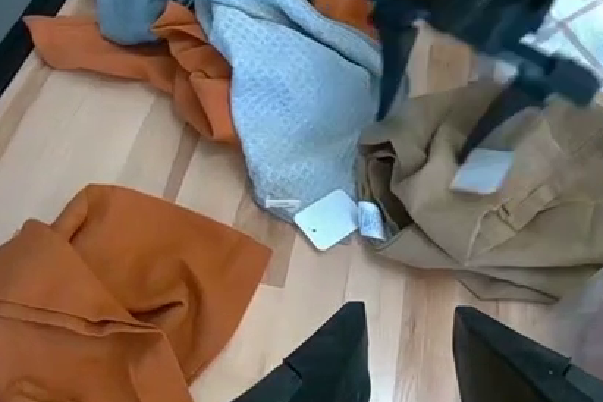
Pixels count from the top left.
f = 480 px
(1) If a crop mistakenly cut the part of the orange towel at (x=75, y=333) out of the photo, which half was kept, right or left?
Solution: Right
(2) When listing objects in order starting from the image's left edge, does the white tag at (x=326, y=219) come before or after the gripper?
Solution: Before
